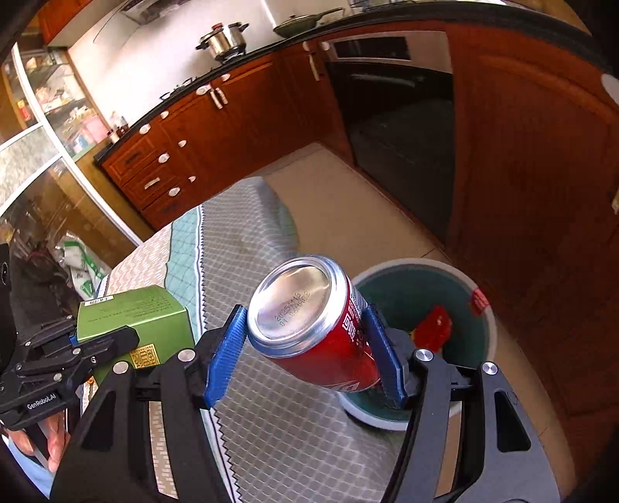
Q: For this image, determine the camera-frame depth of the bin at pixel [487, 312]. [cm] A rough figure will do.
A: Approximately 23 centimeters.
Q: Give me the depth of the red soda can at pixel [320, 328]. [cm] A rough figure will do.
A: Somewhere near 9 centimeters.
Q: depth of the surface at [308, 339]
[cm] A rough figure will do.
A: About 9 centimeters from the camera.
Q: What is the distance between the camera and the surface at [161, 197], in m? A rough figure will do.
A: Around 1.30 meters.
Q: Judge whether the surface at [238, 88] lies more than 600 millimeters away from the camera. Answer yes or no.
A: yes
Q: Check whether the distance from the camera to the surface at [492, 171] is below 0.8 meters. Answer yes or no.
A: yes
